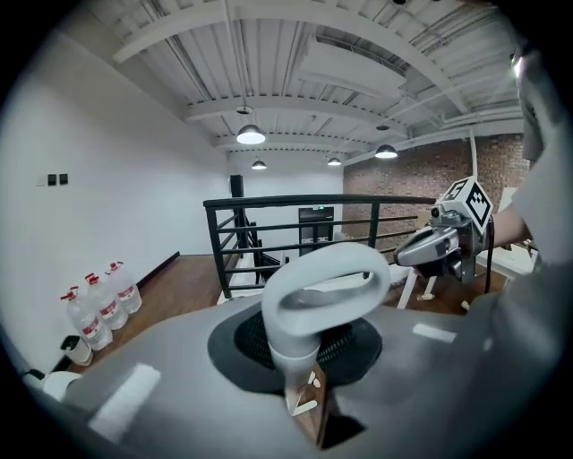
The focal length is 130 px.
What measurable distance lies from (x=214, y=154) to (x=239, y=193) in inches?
116.13

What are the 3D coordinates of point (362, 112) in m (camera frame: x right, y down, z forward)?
(1.702, -2.582, 2.244)

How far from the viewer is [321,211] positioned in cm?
656.0

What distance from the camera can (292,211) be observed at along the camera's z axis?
6.16 metres

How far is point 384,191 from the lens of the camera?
13.025ft

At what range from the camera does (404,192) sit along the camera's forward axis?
319.1cm

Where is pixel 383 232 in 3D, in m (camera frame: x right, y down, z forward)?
(3.388, 0.175, 4.113)

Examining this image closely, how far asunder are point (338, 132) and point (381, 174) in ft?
6.76

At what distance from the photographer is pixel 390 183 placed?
3643mm

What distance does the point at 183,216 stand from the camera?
2276 mm

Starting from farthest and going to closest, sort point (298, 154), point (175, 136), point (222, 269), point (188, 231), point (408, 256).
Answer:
point (298, 154) → point (188, 231) → point (175, 136) → point (222, 269) → point (408, 256)

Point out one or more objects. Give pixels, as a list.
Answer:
- white loop handle (315, 291)

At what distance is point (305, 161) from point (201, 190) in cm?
448.1

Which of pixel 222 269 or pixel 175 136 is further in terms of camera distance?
pixel 175 136

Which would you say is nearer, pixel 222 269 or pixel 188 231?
pixel 222 269

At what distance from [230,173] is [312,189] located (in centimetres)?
368.5

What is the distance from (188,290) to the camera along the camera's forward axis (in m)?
1.25

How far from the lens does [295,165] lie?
5.66 m
